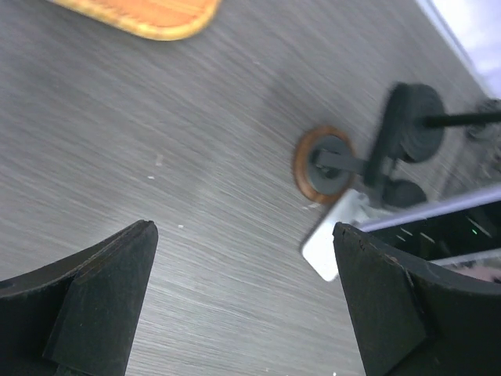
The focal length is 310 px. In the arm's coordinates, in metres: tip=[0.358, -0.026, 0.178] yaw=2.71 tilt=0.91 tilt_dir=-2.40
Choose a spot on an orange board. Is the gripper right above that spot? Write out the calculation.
Orange board: pixel (159, 19)
Where the gripper would land: (169, 199)
Gap right in the image ≈ -0.013 m
Gap up in the image ≈ 0.154 m
Image right, in the arm's axes = (cos(yaw), sin(yaw)) = (cos(2.71), sin(2.71)) = (-0.908, 0.418)
Image up, in the arm's axes = (-sin(yaw), cos(yaw)) = (-0.418, -0.908)
Move = gap right × image right + gap up × image up = -0.013 × (-0.908, 0.418) + 0.154 × (-0.418, -0.908) = (-0.053, -0.145) m
Goal = tip + move = (0.358, -0.026) + (-0.053, -0.145) = (0.305, -0.171) m
Distance to move = √((-0.053)² + (-0.145)²) = 0.154 m
Lined up (within 0.02 m)? 0.154 ≥ 0.02, so no
